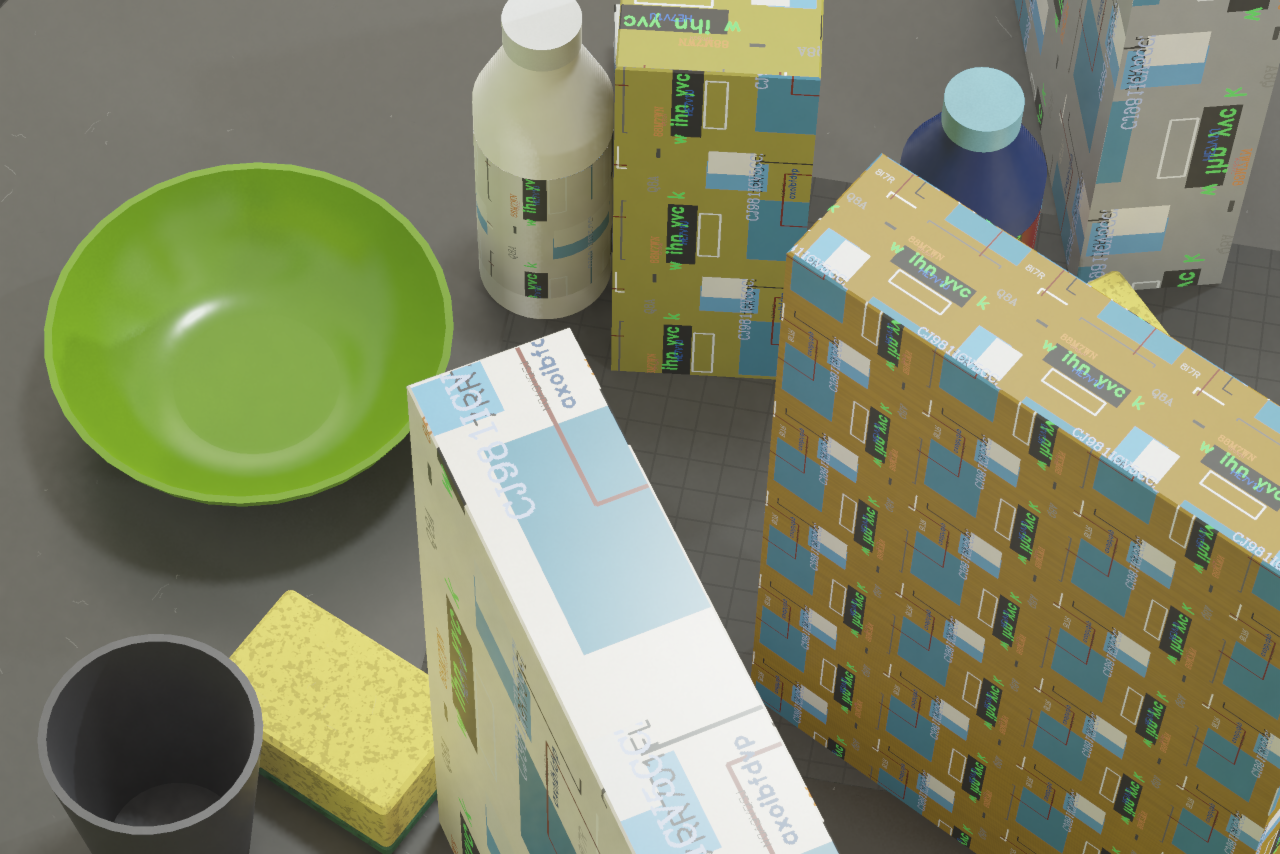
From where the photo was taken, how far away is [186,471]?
4.654 feet

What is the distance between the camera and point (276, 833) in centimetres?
134.8

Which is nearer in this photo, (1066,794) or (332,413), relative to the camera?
(1066,794)

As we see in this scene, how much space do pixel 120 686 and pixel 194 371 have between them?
190 mm

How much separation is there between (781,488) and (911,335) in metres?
0.14

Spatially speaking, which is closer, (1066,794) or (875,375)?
(875,375)

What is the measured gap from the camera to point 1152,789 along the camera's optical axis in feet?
4.00

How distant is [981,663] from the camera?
1.24 m

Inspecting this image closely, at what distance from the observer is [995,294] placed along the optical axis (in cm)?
112.3

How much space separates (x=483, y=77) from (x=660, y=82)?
110 mm

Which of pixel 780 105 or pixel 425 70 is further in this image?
pixel 425 70

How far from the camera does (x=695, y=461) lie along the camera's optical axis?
1.44 meters

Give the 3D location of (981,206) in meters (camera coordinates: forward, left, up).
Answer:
(1.373, -0.129, 0.083)

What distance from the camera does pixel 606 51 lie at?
5.067 ft

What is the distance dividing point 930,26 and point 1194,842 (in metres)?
0.46

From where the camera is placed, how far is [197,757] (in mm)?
1339

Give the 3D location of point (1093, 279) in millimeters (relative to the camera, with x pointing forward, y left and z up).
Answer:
(1471, -184, 60)

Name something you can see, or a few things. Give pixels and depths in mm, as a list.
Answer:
- cup [155,748]: 1336 mm
- bottle [543,164]: 1381 mm
